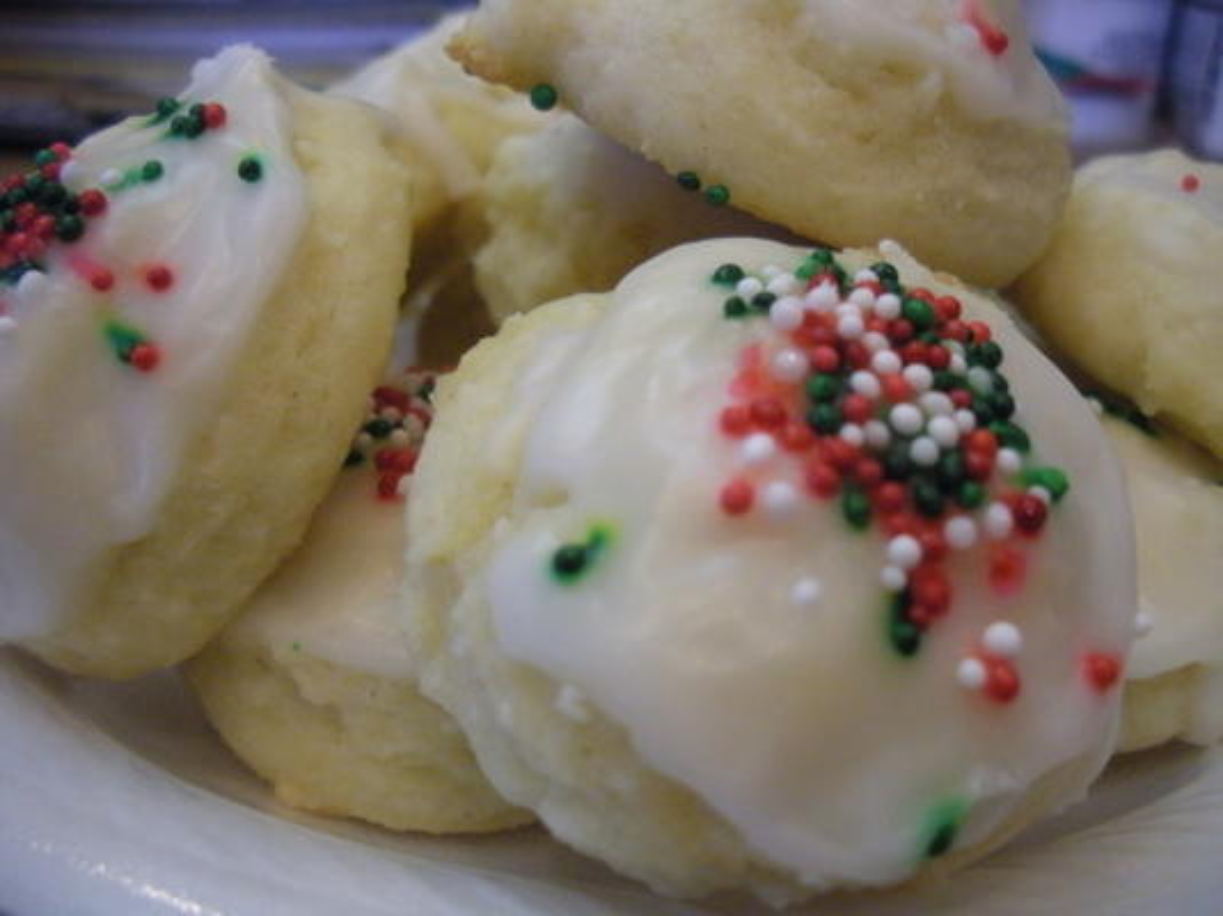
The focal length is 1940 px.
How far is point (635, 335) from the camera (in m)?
0.13
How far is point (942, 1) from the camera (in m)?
0.15
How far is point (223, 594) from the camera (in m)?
0.14
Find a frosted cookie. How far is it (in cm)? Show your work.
Location: (772, 571)
Opposite edges: (415, 509), (1130, 633)
Apparent span = √((1130 - 415)² + (633 - 509)²) = 726 px
Physical span ≈ 4.6 cm
Distance from the camera = focal length × physical span / apparent span = 1940 × 4.6 / 726 = 12.3 cm
